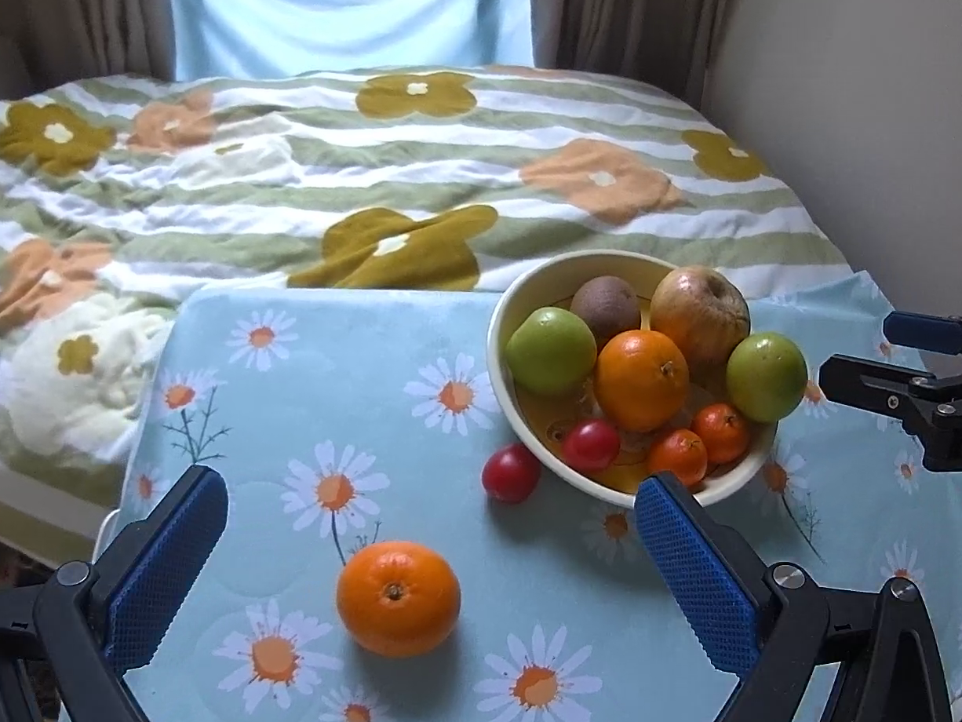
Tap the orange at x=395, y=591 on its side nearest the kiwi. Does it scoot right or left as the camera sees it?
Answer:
left
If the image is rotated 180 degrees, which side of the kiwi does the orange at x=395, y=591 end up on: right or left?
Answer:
right
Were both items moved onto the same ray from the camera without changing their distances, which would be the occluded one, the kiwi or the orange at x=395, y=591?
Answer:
the kiwi
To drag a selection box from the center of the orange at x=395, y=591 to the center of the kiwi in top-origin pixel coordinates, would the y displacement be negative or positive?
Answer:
negative
